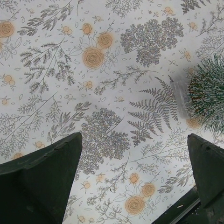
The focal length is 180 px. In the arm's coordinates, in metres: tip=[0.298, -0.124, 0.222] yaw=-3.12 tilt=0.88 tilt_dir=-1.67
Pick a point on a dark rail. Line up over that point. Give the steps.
Dark rail: at (181, 205)
Spot straight below the gripper: (119, 123)
Offset right in the image ≈ 0.134 m
Offset up in the image ≈ -0.176 m
Image right, in the arm's axes = (cos(yaw), sin(yaw)) = (cos(-3.12), sin(-3.12)) = (-1.000, -0.022)
Image up, in the arm's axes = (-sin(yaw), cos(yaw)) = (0.022, -1.000)
Move = offset right × image right + offset up × image up = 0.134 × (-1.000, -0.022) + (-0.176) × (0.022, -1.000) = (-0.138, 0.173) m
Target = tip + move = (0.298, -0.124) + (-0.138, 0.173) = (0.160, 0.049) m
Length of the move = √((-0.138)² + 0.173²) = 0.221 m
Lined up before moving (within 0.02 m)? 0.221 ≥ 0.02, so no
